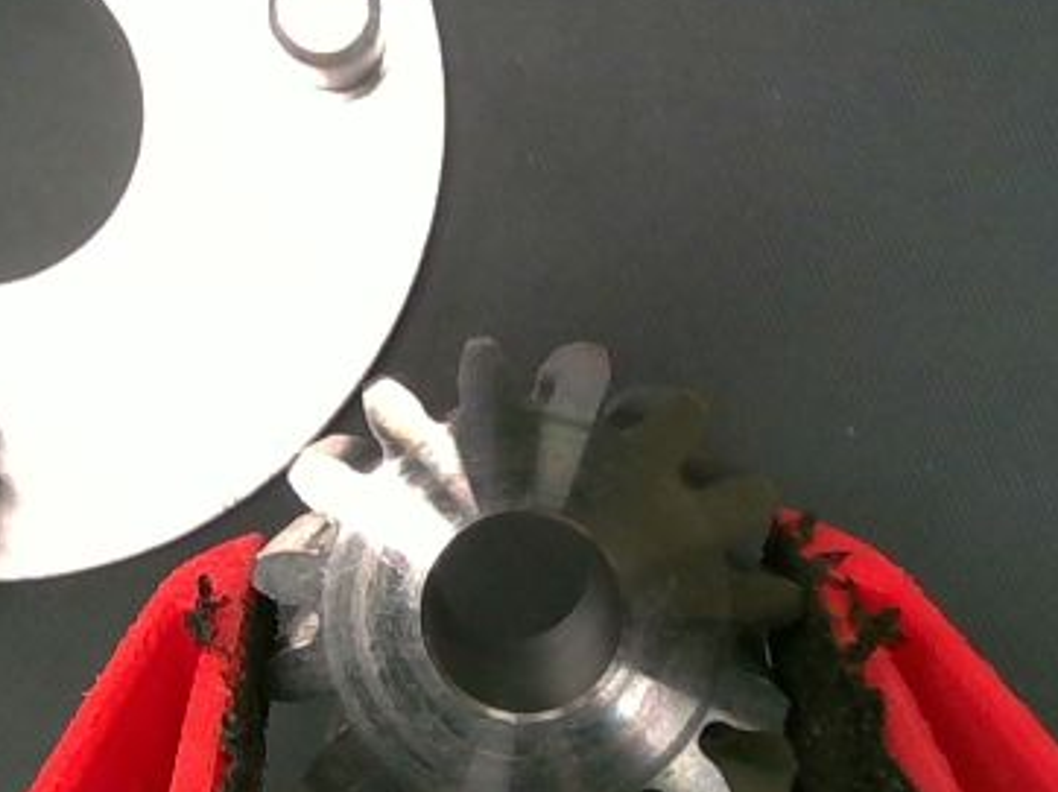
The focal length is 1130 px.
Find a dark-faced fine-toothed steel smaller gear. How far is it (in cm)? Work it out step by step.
Position in the image: (457, 650)
Opposite edges: (283, 649), (774, 576)
Size in the image = sqrt((774 - 283)**2 + (649 - 576)**2) = 496 px
Actual size ~ 3.8 cm
Depth = focal length * actual size / size in the image = 1130 * 3.8 / 496 = 8.7 cm
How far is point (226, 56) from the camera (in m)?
0.166
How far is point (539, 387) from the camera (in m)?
0.088
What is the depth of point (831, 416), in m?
0.176
